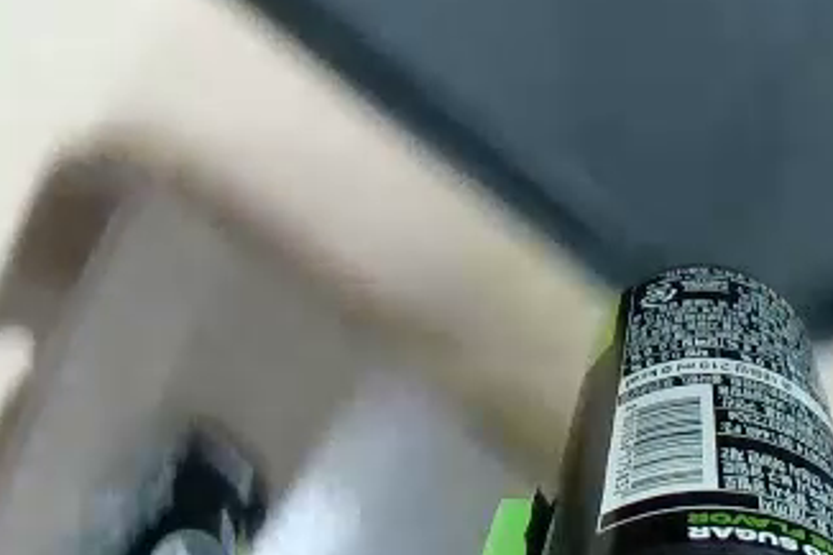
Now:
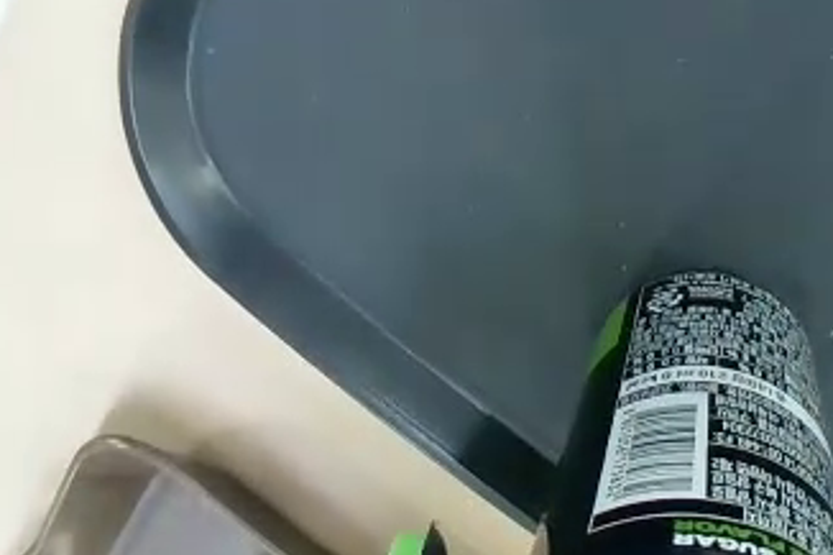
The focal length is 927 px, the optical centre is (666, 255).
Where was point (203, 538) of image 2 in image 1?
[160, 276]
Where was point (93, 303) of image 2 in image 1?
[77, 26]
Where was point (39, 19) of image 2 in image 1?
out of view
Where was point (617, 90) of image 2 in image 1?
out of view
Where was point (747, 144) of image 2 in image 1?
out of view
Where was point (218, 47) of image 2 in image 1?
out of view
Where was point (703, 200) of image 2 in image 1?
out of view
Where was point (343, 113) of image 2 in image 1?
out of view
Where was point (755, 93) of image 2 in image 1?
out of view
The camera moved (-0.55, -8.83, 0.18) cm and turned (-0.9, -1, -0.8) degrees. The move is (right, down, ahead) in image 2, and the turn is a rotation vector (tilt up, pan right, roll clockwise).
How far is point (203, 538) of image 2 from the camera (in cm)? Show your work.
Match in image 1: (160, 276)
Lens distortion: too large to triangulate
Estimated depth ≈ 25.6 cm
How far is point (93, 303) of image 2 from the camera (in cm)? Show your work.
Match in image 1: (77, 26)
Lens distortion: too large to triangulate
Estimated depth ≈ 23.2 cm
